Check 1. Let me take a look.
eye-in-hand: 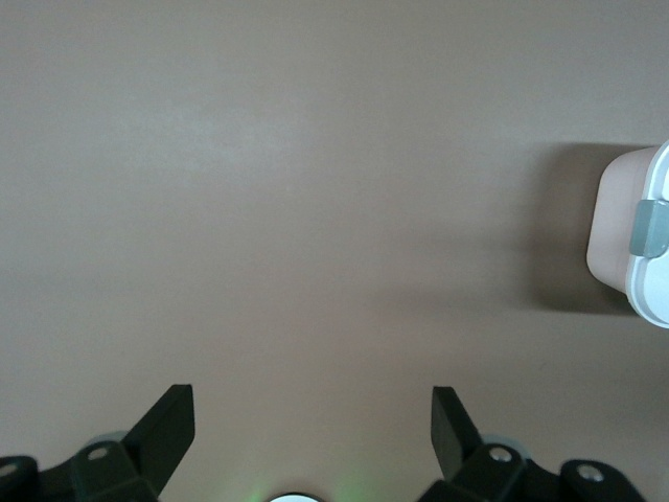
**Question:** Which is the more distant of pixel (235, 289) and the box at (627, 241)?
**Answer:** Pixel (235, 289).

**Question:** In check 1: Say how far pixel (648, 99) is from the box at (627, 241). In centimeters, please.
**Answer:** About 23.4 centimeters.

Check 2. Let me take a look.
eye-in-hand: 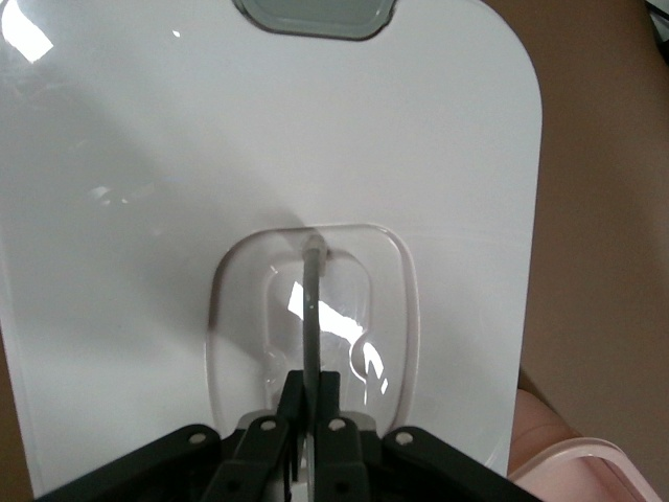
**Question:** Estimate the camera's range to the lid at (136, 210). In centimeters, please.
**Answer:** About 14.7 centimeters.

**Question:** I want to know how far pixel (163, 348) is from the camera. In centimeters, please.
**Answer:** About 16.1 centimeters.

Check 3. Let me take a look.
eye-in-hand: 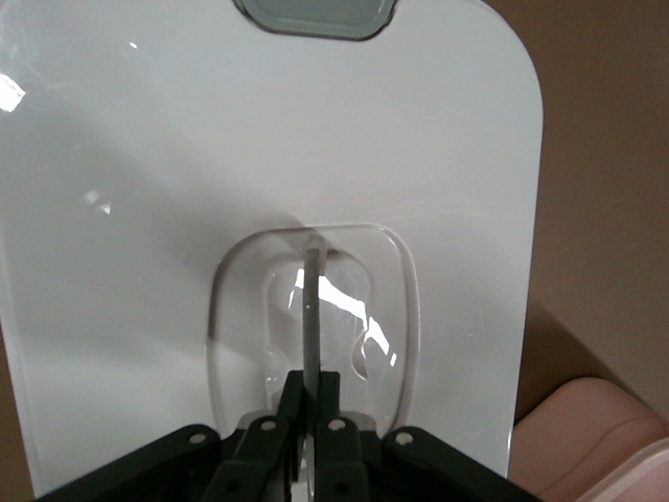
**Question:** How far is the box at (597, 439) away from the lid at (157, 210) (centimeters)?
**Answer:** About 42.1 centimeters.

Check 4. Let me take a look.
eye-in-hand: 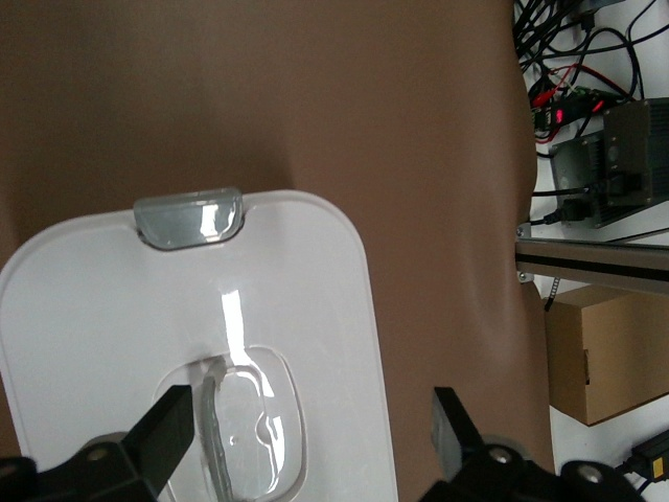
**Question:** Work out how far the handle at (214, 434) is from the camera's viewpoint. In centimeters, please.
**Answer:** About 26.5 centimeters.

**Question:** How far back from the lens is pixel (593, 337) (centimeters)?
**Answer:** About 52.8 centimeters.

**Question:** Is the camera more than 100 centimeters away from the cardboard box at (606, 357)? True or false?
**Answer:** False.

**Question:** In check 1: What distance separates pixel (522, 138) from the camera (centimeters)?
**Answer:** About 58.9 centimeters.

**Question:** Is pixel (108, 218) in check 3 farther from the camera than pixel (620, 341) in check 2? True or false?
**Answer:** False.

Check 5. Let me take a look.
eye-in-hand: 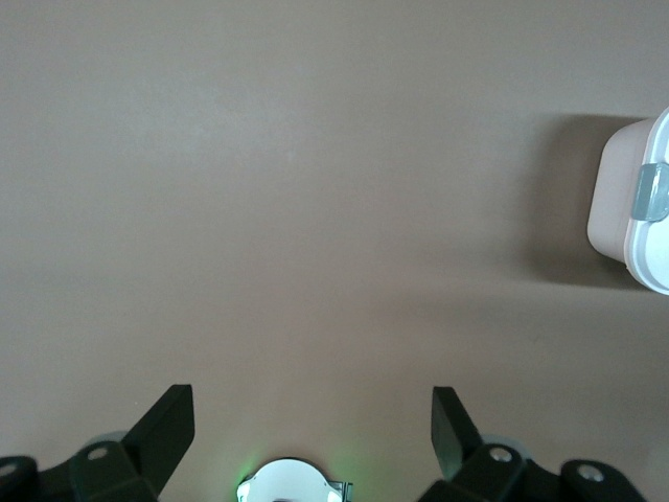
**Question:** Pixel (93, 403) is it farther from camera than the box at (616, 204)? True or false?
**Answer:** True.

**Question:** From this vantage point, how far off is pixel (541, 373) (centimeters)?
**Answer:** About 67.1 centimeters.

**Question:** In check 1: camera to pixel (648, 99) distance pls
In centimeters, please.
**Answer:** About 57.6 centimeters.

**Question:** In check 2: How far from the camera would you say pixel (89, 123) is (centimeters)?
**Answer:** About 13.5 centimeters.

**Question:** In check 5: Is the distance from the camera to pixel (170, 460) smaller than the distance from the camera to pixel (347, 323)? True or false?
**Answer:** True.

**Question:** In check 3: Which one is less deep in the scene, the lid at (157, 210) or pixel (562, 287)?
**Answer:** The lid at (157, 210).

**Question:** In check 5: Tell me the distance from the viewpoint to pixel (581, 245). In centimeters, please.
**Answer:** About 62.8 centimeters.

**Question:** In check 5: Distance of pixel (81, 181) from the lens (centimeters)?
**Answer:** About 63.2 centimeters.

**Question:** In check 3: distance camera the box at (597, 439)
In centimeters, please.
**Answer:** About 37.1 centimeters.

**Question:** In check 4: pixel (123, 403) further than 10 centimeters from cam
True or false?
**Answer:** True.

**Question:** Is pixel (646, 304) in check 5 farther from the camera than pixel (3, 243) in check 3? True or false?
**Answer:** True.

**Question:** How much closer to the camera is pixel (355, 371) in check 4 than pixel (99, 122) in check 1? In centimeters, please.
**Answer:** 28.2 centimeters.

